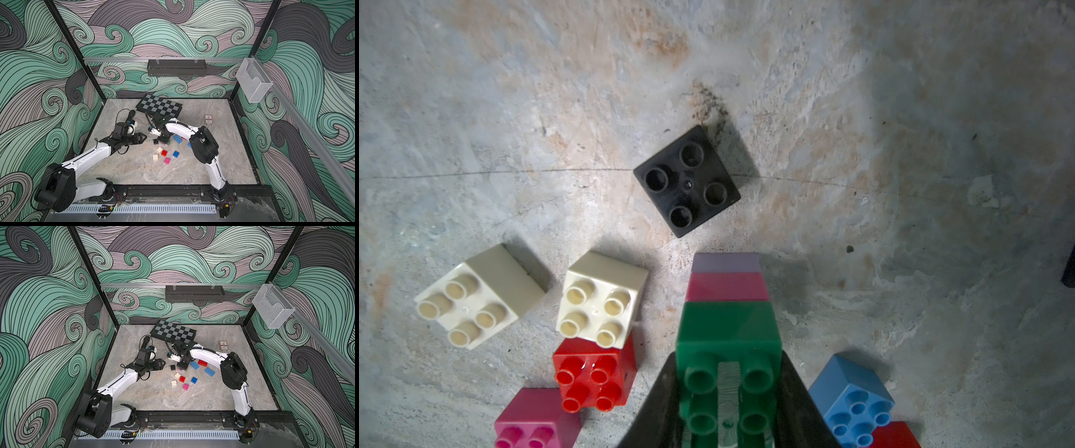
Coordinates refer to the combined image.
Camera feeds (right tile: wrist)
the cream square brick at (601, 296) width, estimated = 0.03 m
more distant of the black square studded brick at (686, 181) / the blue square brick at (850, 400) = the blue square brick
